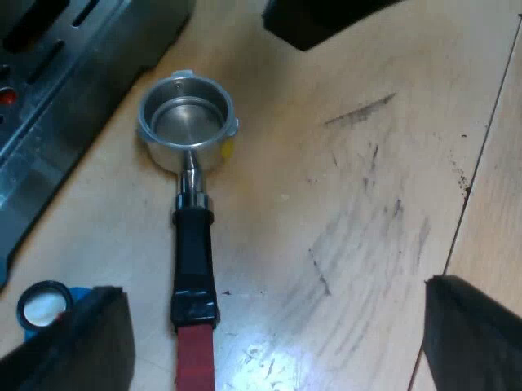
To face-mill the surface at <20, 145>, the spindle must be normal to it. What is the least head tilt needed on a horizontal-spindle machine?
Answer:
About 73 degrees.
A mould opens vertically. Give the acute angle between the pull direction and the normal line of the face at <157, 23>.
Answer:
About 78 degrees.
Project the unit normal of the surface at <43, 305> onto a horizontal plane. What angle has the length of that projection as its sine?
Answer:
About 2 degrees.
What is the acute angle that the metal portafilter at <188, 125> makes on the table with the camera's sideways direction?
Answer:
About 88 degrees.
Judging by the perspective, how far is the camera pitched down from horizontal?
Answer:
About 63 degrees.
